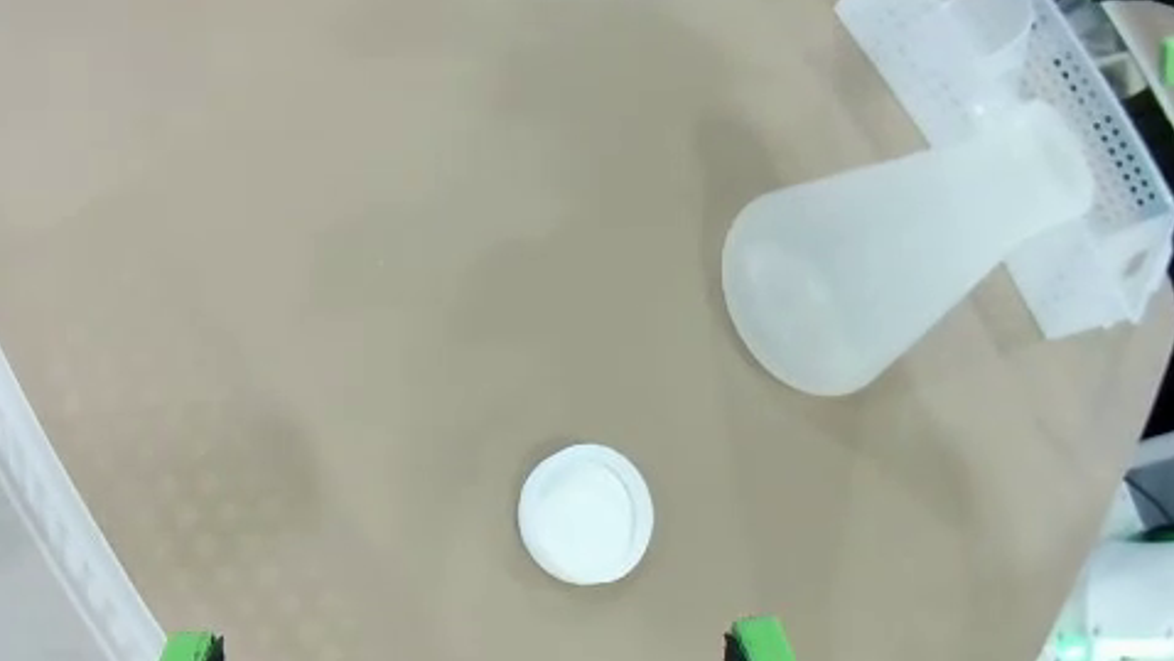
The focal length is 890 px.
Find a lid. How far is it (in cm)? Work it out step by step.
Position in the image: (585, 514)
Opposite edges: (585, 445), (585, 586)
Span in the image = 586 − 445 = 141 px
Real span ≈ 5.4 cm
Distance = focal length × real span / span in the image = 890 × 5.4 / 141 = 34.1 cm
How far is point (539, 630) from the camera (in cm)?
32.3
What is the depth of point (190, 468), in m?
0.29
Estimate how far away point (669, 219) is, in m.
0.40
